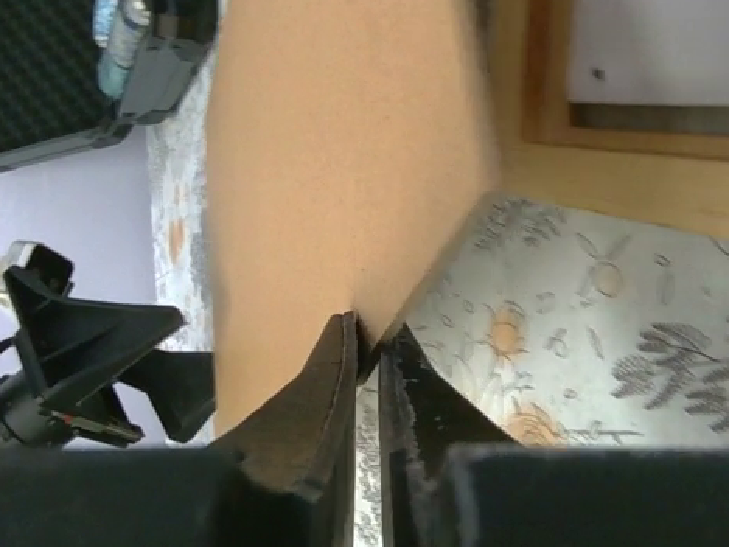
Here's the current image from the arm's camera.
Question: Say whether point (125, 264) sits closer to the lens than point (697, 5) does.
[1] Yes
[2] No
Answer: 2

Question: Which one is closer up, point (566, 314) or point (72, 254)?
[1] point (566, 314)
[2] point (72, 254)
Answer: 1

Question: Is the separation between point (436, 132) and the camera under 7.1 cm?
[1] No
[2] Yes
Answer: 1

